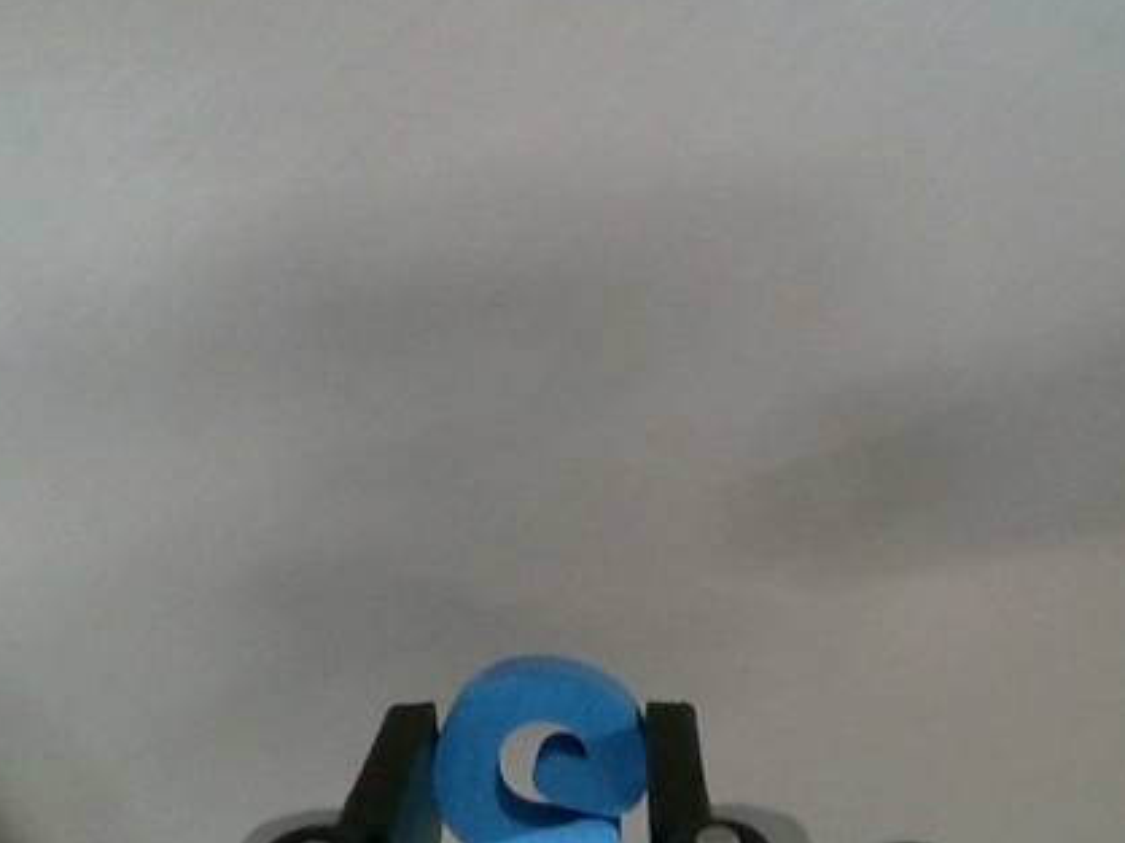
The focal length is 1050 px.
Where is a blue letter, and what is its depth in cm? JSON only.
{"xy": [542, 768], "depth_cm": 14.5}
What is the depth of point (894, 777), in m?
0.24
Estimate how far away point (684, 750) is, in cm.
14.0
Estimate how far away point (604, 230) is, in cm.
21.4
